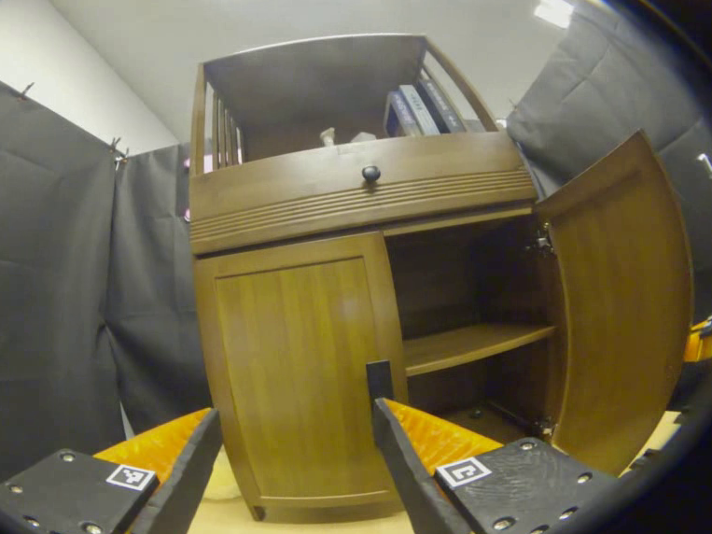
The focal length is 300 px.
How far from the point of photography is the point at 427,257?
0.760 meters

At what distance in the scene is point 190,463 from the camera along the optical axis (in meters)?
0.080

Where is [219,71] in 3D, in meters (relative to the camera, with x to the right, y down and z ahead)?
(-0.325, -0.593, 0.568)

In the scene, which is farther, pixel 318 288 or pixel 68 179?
pixel 68 179

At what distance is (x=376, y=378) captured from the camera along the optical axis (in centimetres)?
34.9

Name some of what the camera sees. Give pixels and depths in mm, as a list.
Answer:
- wooden shoe cabinet (349, 197): 403 mm
- shelf (476, 344): 459 mm

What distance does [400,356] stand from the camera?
373 millimetres

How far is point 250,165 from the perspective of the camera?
0.414 metres

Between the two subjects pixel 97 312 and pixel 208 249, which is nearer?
pixel 208 249

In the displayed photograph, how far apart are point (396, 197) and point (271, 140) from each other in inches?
24.22

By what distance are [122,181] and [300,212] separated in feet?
3.412

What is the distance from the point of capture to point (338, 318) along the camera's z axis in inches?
14.72

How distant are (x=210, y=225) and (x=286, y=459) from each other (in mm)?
410

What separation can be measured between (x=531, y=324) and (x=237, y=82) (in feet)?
3.125

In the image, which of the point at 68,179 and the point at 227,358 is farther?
the point at 68,179

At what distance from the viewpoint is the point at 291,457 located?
0.342 m

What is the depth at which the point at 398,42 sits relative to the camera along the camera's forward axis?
1.901ft

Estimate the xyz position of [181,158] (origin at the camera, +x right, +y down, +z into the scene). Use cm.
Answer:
(-67.9, -50.3, 97.2)
